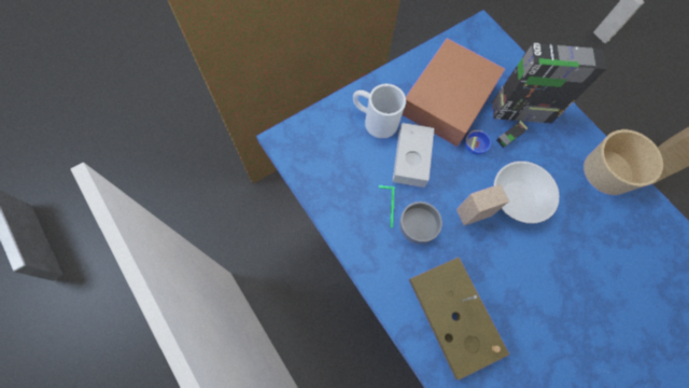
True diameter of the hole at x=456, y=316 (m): 0.016
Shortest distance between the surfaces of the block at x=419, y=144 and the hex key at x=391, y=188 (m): 0.011
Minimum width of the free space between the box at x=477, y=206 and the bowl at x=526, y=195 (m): 0.007
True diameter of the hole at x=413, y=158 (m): 0.033
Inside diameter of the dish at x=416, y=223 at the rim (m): 0.072
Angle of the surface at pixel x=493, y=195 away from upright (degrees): 90
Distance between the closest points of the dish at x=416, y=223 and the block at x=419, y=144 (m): 0.043
